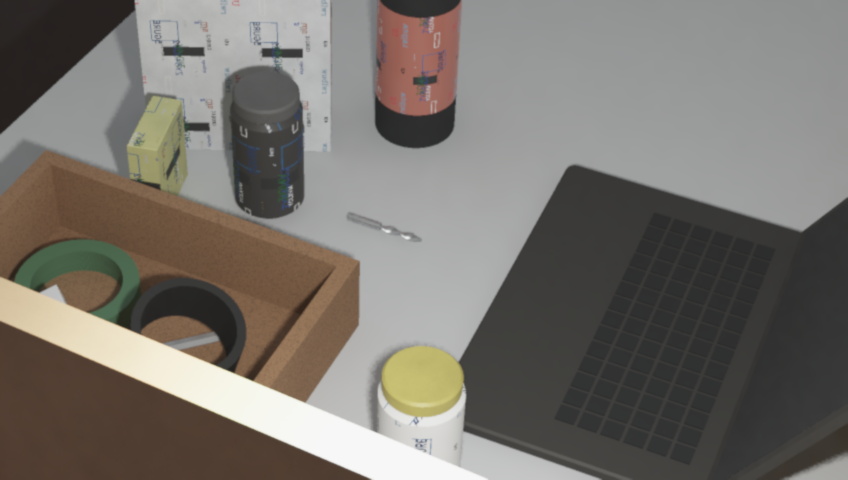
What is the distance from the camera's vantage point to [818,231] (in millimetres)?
1466

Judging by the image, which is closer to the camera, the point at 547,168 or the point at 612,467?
the point at 612,467

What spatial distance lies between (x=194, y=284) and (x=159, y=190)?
11.3cm

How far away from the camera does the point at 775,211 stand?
1.541 m

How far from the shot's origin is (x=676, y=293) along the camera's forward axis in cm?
144.3

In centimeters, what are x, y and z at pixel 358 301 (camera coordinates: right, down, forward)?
(-5.4, 5.1, 140.0)

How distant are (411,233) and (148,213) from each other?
231 millimetres

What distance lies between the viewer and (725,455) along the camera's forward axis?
4.261ft

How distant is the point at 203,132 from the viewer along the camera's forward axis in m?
1.560

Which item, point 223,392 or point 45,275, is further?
point 45,275

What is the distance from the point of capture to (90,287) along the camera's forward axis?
1438 mm

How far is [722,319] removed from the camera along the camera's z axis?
4.666 feet

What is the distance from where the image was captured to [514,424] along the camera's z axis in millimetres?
1333

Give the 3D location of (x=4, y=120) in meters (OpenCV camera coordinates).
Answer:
(-0.535, -0.152, 2.166)

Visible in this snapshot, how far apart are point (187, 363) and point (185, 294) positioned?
69.2 cm

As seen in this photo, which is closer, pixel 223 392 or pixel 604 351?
pixel 223 392

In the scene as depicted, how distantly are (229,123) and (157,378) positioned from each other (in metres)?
0.905
